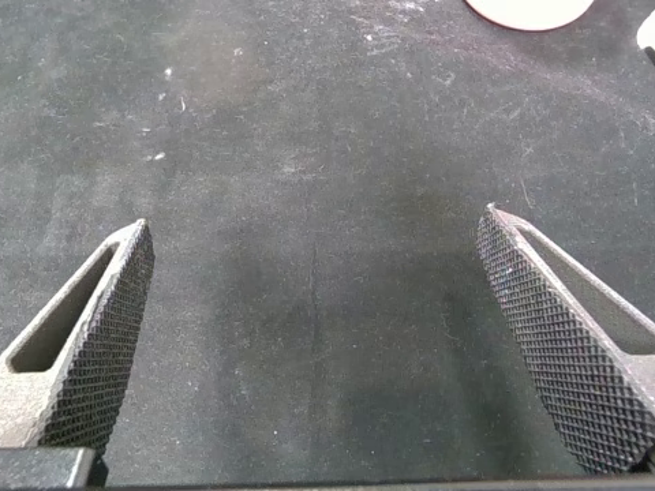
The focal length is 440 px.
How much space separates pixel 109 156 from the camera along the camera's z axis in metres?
0.290

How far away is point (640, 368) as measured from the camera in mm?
79

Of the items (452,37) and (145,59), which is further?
(452,37)

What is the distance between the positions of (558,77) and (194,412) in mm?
364

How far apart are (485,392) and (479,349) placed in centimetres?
2.2

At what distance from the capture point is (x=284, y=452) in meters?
0.214

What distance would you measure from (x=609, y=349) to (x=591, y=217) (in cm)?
25.4

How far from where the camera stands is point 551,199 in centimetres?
30.6

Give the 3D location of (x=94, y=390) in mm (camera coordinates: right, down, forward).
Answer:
(-46, 29, 82)

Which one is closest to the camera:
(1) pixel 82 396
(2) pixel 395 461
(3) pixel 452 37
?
(1) pixel 82 396

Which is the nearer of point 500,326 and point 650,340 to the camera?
point 650,340

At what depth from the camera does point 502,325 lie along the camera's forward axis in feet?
0.848

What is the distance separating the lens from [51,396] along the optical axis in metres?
0.068

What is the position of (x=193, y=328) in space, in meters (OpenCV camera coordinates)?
(-0.075, 0.046, 0.237)

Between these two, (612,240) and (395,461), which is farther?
(612,240)

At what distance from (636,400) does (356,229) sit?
20.9 centimetres

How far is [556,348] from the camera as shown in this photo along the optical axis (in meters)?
0.095

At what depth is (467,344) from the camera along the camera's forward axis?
25.1 centimetres

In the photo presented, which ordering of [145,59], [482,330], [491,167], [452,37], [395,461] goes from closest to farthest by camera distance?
[395,461] → [482,330] → [491,167] → [145,59] → [452,37]

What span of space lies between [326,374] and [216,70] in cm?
24.7

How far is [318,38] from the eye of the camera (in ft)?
1.197

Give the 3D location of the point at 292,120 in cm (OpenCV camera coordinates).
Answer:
(-2.6, -9.1, 32.0)

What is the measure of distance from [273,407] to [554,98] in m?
0.309
